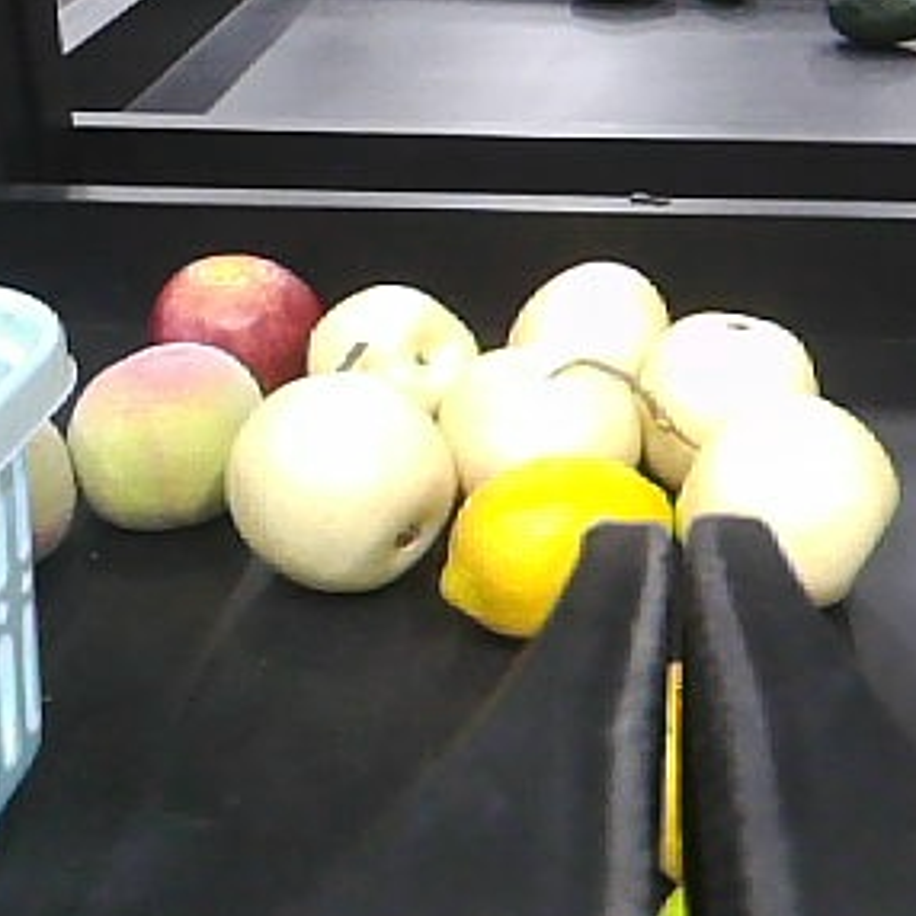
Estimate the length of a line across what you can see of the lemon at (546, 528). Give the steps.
True size: about 8.0 cm
Edges: (453, 604), (625, 465)
Size in pixels = sqrt((625 - 453)^2 + (604 - 465)^2) = 221 px
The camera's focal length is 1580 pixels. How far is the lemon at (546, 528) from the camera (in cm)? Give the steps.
Distance = focal length * true size / size in pixels = 1580 * 8.0 / 221 = 57.2 cm
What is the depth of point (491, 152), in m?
0.907
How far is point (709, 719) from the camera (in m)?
0.096
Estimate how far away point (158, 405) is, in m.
0.634
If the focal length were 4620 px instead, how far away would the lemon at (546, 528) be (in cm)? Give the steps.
Distance = focal length * true size / size in pixels = 4620 * 8.0 / 221 = 167.2 cm
